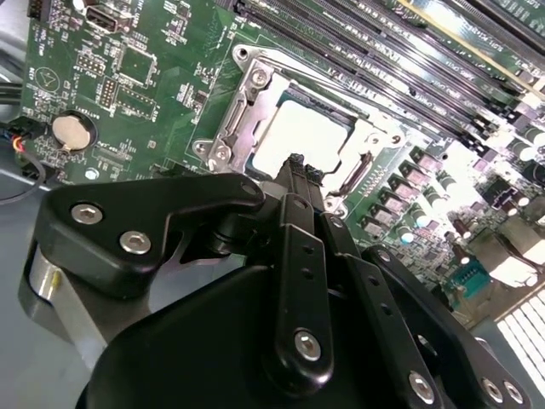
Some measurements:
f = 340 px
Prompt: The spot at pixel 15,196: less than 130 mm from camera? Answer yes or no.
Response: No

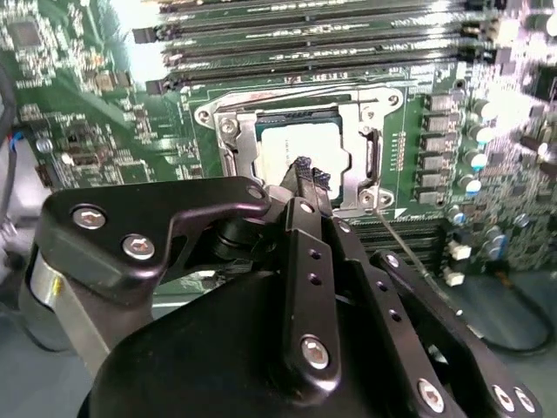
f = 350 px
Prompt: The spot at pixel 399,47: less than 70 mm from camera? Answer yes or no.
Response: No

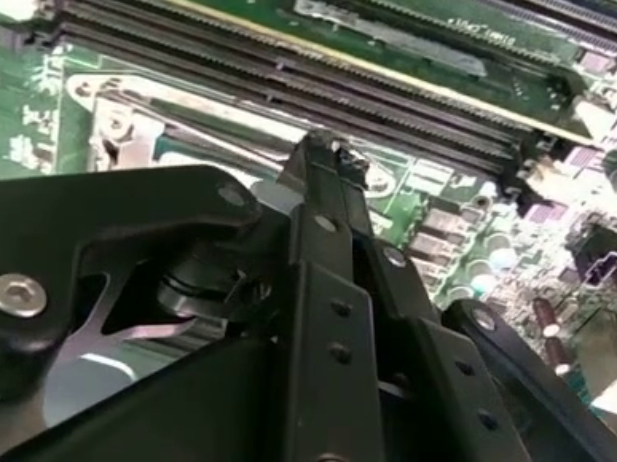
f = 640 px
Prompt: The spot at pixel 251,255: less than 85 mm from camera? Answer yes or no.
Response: No

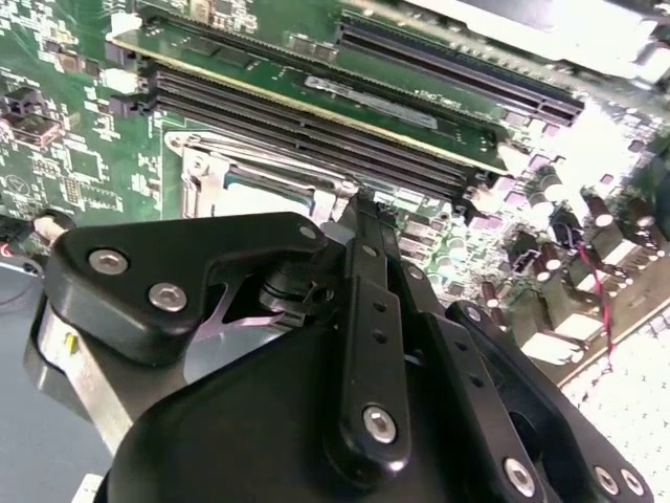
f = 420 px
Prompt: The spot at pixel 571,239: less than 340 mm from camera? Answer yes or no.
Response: Yes

